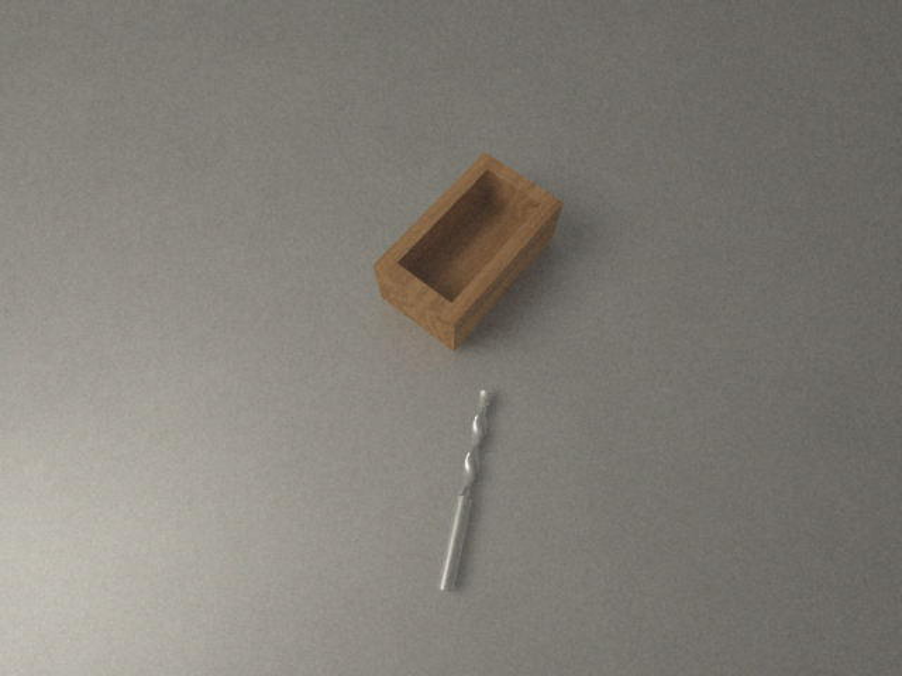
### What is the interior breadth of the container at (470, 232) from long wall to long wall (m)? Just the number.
0.03

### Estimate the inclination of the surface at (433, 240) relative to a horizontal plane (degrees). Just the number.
90

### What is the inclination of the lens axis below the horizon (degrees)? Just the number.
68

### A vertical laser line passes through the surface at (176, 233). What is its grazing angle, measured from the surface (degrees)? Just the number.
90

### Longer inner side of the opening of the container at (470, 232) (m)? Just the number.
0.07

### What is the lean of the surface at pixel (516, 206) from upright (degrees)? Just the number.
0

